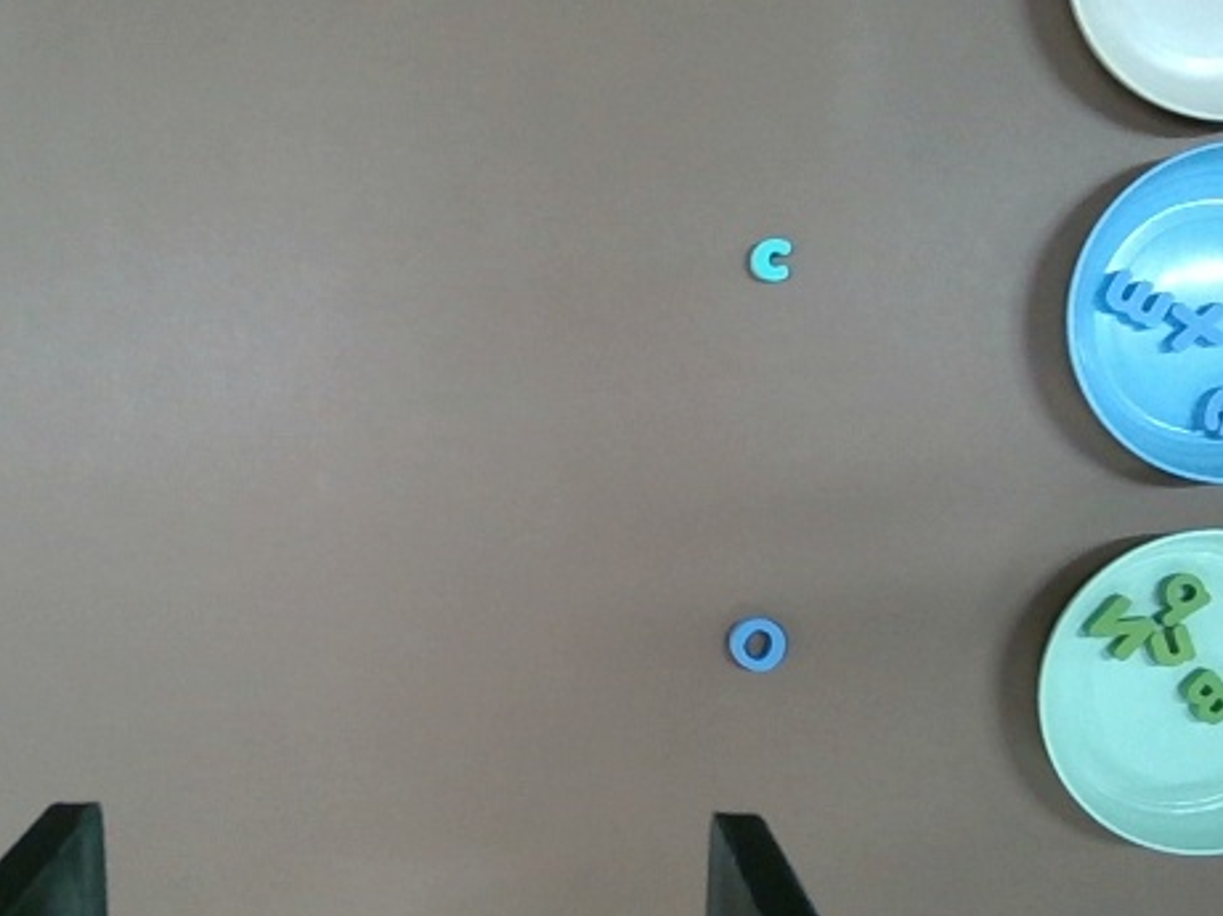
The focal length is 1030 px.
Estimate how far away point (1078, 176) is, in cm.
61.5
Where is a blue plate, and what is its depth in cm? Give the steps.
Pixel: (1192, 282)
Opposite edges: (1189, 152), (1189, 476)
Size in the image = 476 − 152 = 324 px
True size ≈ 18.9 cm
Distance = focal length × true size ÷ size in the image = 1030 × 18.9 ÷ 324 = 60.1 cm
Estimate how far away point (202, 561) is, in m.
0.645
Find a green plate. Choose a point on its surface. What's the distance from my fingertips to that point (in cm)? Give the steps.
Where the fingertips would meet: pixel (408, 862), depth ≈ 16.4 cm
Green plate: pixel (1181, 781), depth ≈ 63.4 cm
Forward = object depth − fingertip depth = 63.4 − 16.4 = 47.0 cm
Right of the fingertips ≈ 45.1 cm
Down from the fingertips ≈ 13.0 cm
Distance = √(forward² + right² + down²) = √(47.0² + 45.1² + 13.0²) = 66.4 cm
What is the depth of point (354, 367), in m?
0.634
